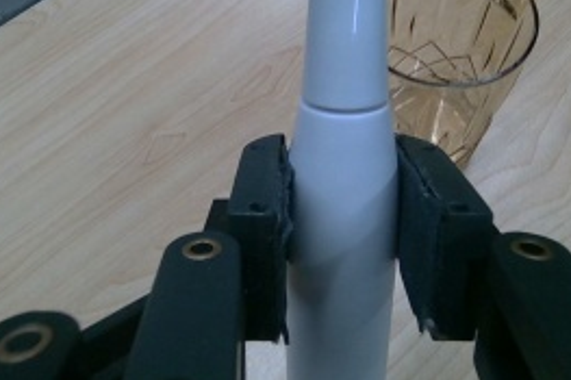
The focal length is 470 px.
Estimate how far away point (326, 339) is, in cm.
10.1
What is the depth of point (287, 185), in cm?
9.0
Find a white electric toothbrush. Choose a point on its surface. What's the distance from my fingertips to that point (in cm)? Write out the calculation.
Where the fingertips would meet: pixel (331, 179), depth ≈ 11.4 cm
White electric toothbrush: pixel (341, 157), depth ≈ 8.6 cm
Forward = object depth - fingertip depth = 8.6 - 11.4 = -2.8 cm
Right of the fingertips ≈ 0.0 cm
Down from the fingertips ≈ -0.6 cm
Total distance = √(forward² + right² + down²) = √((-2.8)² + 0.0² + (-0.6)²) = 2.9 cm
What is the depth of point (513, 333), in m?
0.062
